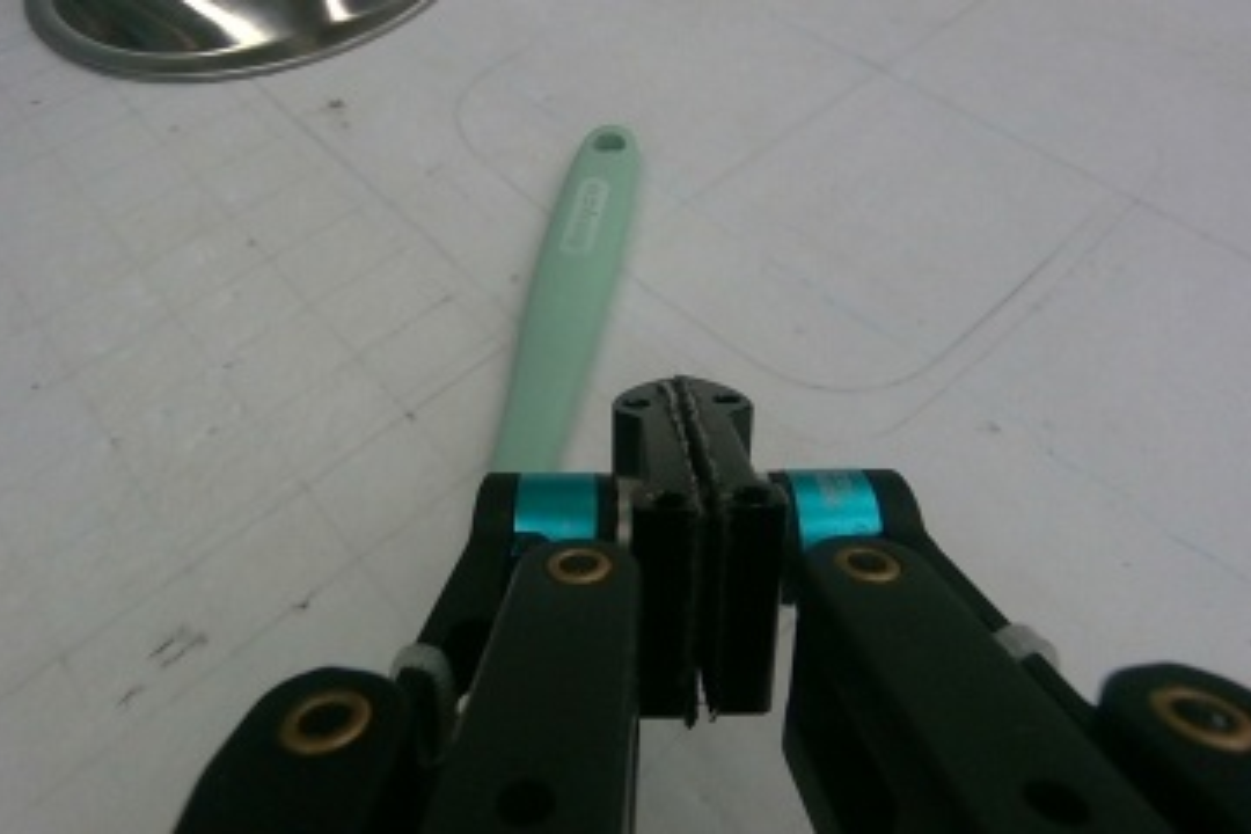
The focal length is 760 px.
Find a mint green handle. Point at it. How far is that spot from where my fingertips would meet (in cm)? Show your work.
Where the fingertips would meet: pixel (656, 460), depth ≈ 11.2 cm
Mint green handle: pixel (578, 262), depth ≈ 16.4 cm
Forward = object depth − fingertip depth = 16.4 − 11.2 = 5.2 cm
Right of the fingertips ≈ -1.3 cm
Down from the fingertips ≈ -4.0 cm
Distance = √(forward² + right² + down²) = √(5.2² + (-1.3)² + (-4.0)²) = 6.7 cm
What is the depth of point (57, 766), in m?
0.117
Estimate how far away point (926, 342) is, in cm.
15.3
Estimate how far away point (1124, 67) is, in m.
0.199
